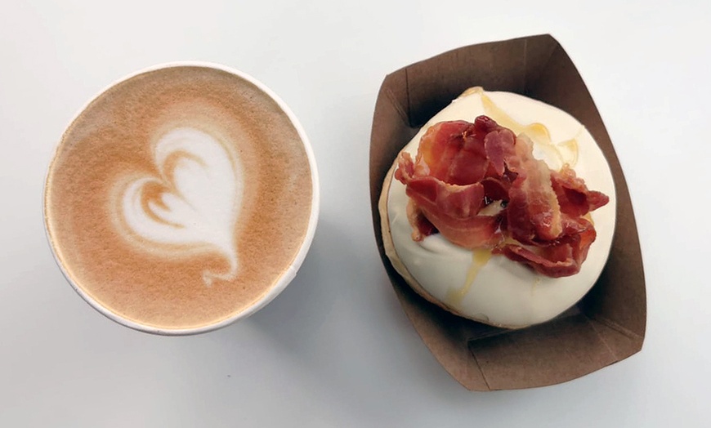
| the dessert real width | 3.2 inches. |
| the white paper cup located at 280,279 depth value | 11.0 inches. |
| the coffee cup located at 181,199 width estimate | 3.6 inches. |
